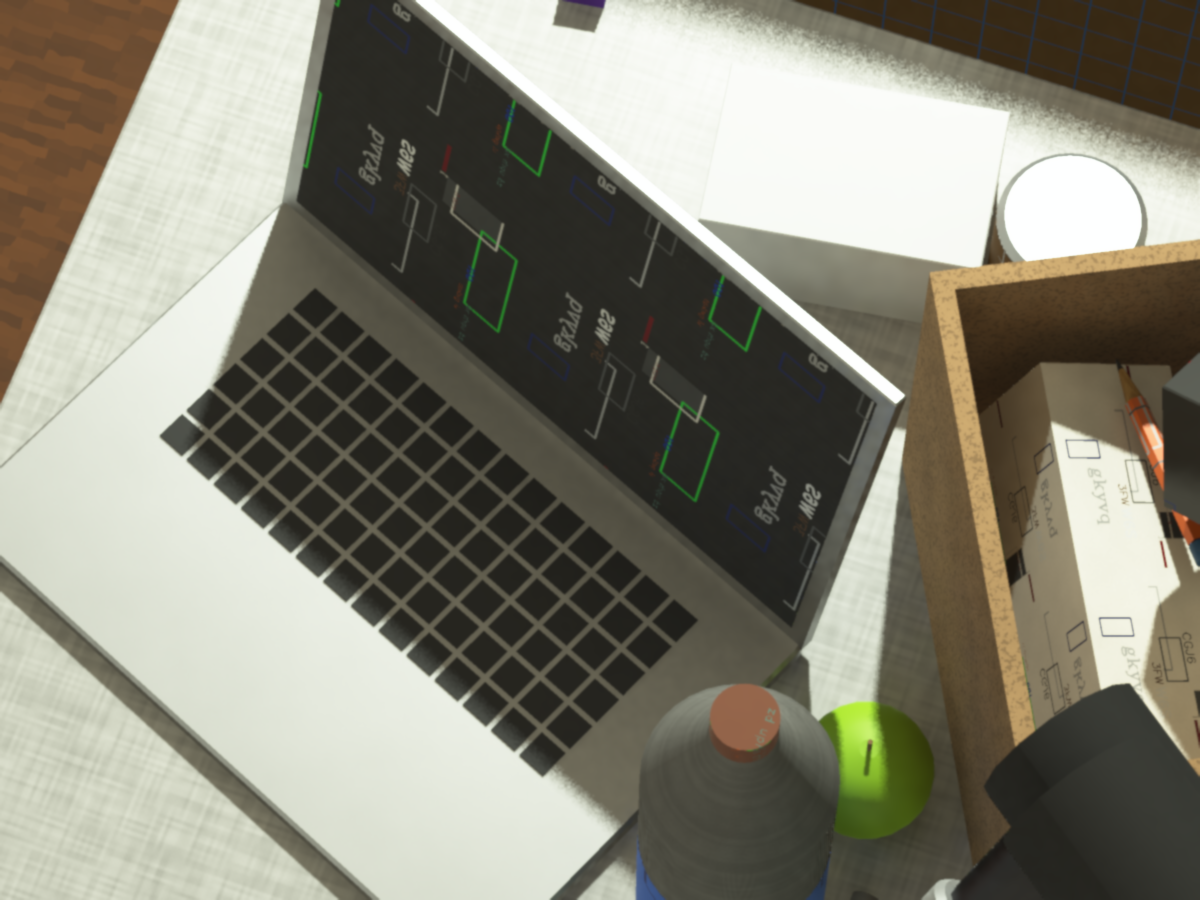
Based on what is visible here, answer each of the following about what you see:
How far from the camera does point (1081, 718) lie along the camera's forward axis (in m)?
2.02

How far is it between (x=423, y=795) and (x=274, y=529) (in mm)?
158

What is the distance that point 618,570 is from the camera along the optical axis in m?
2.46

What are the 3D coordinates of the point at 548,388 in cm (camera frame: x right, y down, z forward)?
(-2.5, -3.0, 246.7)

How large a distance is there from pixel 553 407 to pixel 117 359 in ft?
0.73

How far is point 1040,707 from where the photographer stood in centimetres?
232.9

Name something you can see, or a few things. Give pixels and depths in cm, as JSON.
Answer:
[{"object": "bottle", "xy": [736, 800], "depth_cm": 214.2}, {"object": "box", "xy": [851, 188], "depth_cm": 247.5}]

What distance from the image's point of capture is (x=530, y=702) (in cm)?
243.4

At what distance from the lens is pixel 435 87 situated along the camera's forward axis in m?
2.38

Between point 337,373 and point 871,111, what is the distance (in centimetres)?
29.8

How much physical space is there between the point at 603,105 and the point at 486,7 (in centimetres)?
8.3

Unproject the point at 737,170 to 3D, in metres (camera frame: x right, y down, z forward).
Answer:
(0.068, -0.139, 2.479)

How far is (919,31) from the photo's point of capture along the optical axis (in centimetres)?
331.1

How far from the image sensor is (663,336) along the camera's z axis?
2366 millimetres

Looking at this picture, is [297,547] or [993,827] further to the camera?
[297,547]

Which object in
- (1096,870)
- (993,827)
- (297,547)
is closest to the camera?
(1096,870)

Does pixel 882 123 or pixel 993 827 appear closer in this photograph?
pixel 993 827

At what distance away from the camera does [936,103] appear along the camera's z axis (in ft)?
8.18
